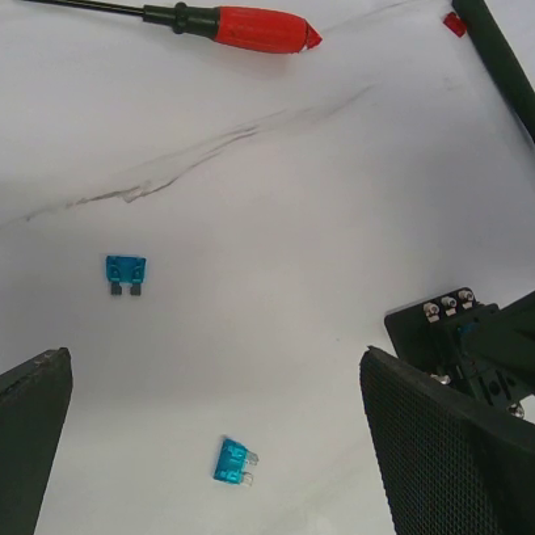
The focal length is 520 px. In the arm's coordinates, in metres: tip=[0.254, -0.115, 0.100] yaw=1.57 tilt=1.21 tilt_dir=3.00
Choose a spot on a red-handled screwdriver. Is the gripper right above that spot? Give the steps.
Red-handled screwdriver: pixel (190, 21)
Spot straight below the gripper: (126, 390)
Error right in the picture ≈ 0.023 m
Error up in the picture ≈ 0.205 m
Picture right, in the arm's axes = (cos(yaw), sin(yaw)) = (cos(1.57), sin(1.57)) = (0.001, 1.000)
Picture up, in the arm's axes = (-sin(yaw), cos(yaw)) = (-1.000, 0.001)
Move = error right × picture right + error up × picture up = 0.023 × (0.001, 1.000) + 0.205 × (-1.000, 0.001) = (-0.205, 0.023) m
Target = tip + move = (0.254, -0.115) + (-0.205, 0.023) = (0.049, -0.092) m
Distance to move = √((-0.205)² + 0.023²) = 0.206 m
Lined up (within 0.02 m)? 0.206 ≥ 0.02, so no
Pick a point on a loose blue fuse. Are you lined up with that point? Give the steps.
Loose blue fuse: pixel (235, 463)
Spot straight below the gripper: (126, 390)
Error right in the picture ≈ 0.053 m
Error up in the picture ≈ -0.032 m
Picture right, in the arm's axes = (cos(yaw), sin(yaw)) = (cos(1.57), sin(1.57)) = (0.001, 1.000)
Picture up, in the arm's axes = (-sin(yaw), cos(yaw)) = (-1.000, 0.001)
Move = error right × picture right + error up × picture up = 0.053 × (0.001, 1.000) + (-0.032) × (-1.000, 0.001) = (0.032, 0.053) m
Target = tip + move = (0.254, -0.115) + (0.032, 0.053) = (0.286, -0.062) m
Distance to move = √(0.032² + 0.053²) = 0.062 m
Lined up (within 0.02 m)? 0.062 ≥ 0.02, so no
